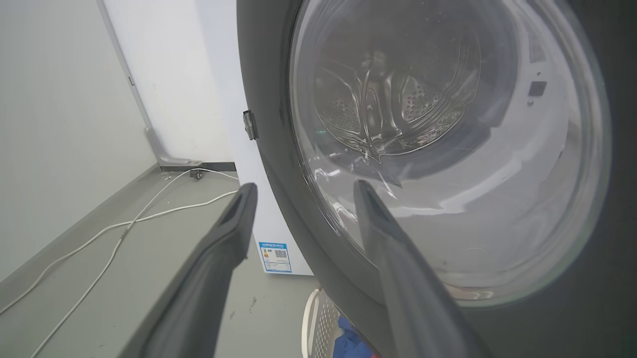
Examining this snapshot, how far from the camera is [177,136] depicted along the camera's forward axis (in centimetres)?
113.9

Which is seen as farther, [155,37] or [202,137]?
[202,137]

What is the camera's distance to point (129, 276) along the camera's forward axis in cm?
70.9

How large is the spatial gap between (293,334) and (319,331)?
0.133m

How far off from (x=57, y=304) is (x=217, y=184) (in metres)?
0.630

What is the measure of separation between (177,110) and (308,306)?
40.35 inches

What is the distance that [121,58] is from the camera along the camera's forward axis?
0.957 meters

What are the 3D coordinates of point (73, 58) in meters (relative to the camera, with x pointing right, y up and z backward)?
(-0.828, 0.390, -0.781)

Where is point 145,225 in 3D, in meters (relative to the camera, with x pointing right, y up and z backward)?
(-0.645, -0.200, -0.904)

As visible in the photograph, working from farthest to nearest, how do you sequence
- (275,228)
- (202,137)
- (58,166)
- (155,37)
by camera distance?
(202,137), (155,37), (58,166), (275,228)

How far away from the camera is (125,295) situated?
65.6 centimetres

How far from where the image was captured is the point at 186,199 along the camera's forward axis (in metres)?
1.030

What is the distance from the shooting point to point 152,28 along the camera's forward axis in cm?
89.6

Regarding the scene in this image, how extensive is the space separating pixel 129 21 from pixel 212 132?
20.07 inches

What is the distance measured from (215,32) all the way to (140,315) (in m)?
0.678

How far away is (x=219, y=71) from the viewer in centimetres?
38.2

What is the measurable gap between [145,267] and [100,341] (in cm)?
21.6

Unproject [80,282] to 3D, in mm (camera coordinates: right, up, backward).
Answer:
(-710, -331, -696)

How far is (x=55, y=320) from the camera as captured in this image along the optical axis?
59.2 centimetres

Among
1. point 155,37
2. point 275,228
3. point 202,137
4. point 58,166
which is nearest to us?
point 275,228

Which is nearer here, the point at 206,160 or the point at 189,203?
the point at 189,203

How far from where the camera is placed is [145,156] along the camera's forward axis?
1.108 meters
